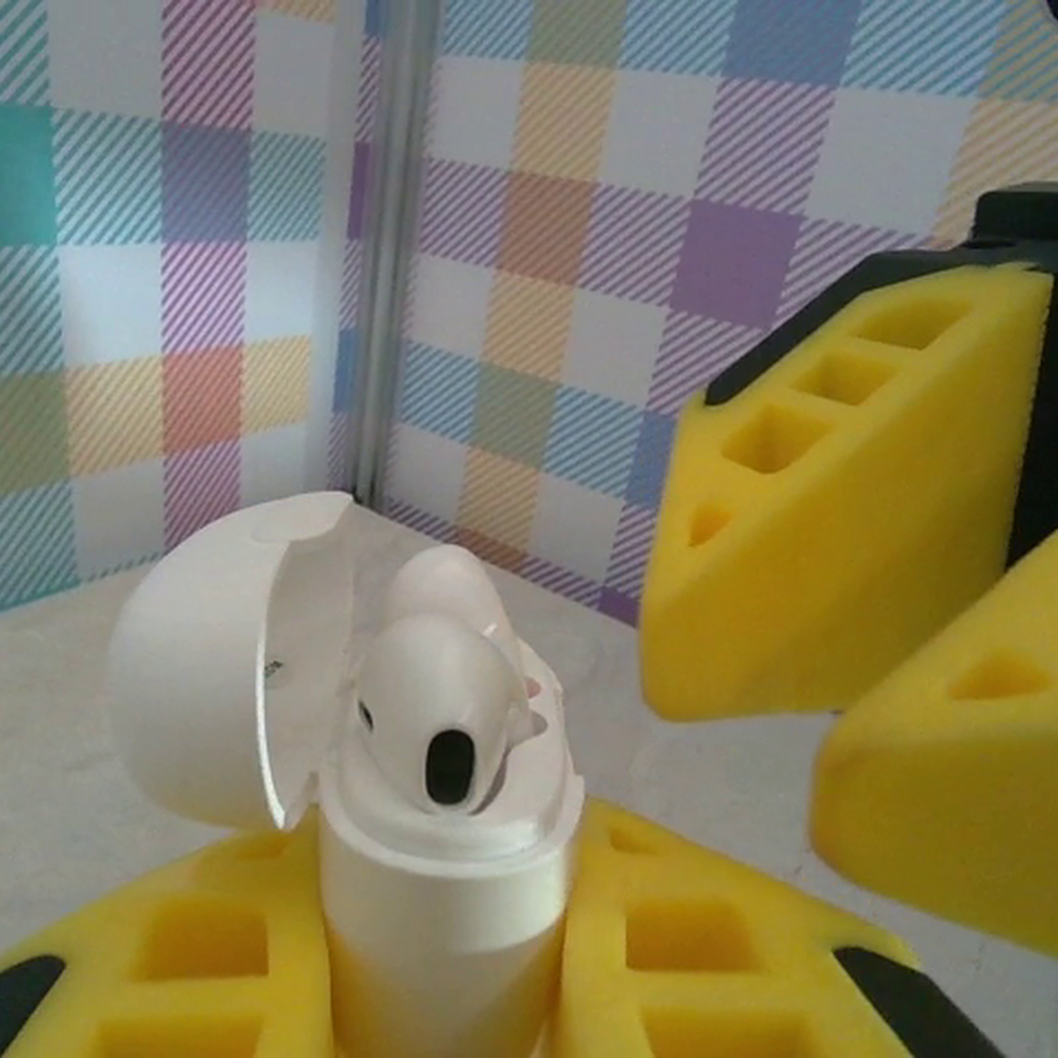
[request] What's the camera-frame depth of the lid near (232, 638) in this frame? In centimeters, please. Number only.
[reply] 6.5
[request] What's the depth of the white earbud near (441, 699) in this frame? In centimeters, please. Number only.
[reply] 5.9
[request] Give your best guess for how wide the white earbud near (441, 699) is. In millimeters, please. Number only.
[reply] 11
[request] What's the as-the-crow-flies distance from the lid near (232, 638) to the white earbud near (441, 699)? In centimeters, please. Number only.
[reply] 1.7
